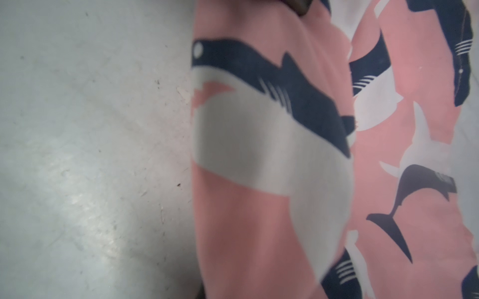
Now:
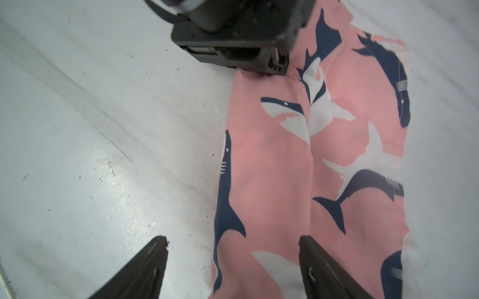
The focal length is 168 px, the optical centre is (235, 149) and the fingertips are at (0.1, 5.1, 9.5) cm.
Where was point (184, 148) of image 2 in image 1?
[114, 175]
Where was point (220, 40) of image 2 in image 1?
out of view
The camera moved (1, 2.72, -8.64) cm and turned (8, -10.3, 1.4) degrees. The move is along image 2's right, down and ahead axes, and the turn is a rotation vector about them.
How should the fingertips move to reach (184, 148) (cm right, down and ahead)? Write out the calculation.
Match in image 1: (114, 175)
Lens distortion: small
With the camera's turn undone = (114, 175) rotated by (-8, 10.3, -1.4) degrees = (153, 198)
Shift in y = 198 - 148 = 50 px
Pixels from centre = 198 - 149 = 49 px
Depth = (focal length * move down - pixels from centre * move ahead) / shift = (168 * 2.72 - 49 * (-8.64)) / 50 = (456.96 - (-423.36)) / 50 = 880.32 / 50 = 17.6 cm
Right of the camera = (x - centre x) * depth / focal length = (184 - 235) * 17.6 / 168 = -5.3 cm
Down from the camera = (y - centre y) * depth / focal length = (148 - 149) * 17.6 / 168 = -0.1 cm
Offset = (right, down, depth) - fingertips = (-5.3, -0.1, 17.6) - (0.1, 5.1, 9.5) = (-5.4, -5.2, 8.1) cm
Between the fingers? no
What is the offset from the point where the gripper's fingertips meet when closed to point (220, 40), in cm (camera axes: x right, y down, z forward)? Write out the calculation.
Match in image 1: out of view, so can't triangulate
Depth: about 10.3 cm
Right of the camera: about -0.9 cm
Down from the camera: about -6.3 cm
Offset = (right, down, depth) - fingertips = (-0.9, -6.3, 10.3) - (0.1, 5.1, 9.5) = (-1.0, -11.4, 0.8) cm
Between the fingers? no
